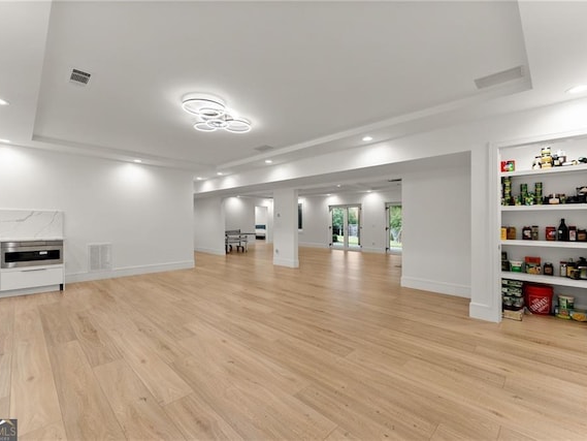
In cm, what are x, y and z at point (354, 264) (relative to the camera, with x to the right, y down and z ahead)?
(182, 134, 817)

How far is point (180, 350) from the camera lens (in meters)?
2.66

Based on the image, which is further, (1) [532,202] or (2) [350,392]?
(1) [532,202]

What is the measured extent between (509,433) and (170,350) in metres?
2.74

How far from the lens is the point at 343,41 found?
2277mm

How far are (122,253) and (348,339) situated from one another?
18.9 ft

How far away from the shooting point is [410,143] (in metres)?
4.48

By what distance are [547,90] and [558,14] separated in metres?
1.43

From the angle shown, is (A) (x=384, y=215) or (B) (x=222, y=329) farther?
(A) (x=384, y=215)

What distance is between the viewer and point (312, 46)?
2335 millimetres

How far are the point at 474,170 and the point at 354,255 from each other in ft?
21.9

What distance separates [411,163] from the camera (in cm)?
474

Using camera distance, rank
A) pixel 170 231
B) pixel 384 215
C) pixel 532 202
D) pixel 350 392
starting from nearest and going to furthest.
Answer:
pixel 350 392 → pixel 532 202 → pixel 170 231 → pixel 384 215

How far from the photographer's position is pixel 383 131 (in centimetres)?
427

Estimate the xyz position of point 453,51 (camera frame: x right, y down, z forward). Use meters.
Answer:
(1.41, -1.50, 2.44)

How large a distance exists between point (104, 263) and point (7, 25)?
526 centimetres

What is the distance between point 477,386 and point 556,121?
3227 mm

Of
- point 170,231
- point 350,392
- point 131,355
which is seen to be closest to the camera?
point 350,392

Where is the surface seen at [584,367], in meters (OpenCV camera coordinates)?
(2.61, 1.32, 2.53)

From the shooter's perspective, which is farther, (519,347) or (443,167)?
(443,167)

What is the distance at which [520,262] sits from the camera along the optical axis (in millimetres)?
3860

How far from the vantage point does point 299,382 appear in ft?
7.12

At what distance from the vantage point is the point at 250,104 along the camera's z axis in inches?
137
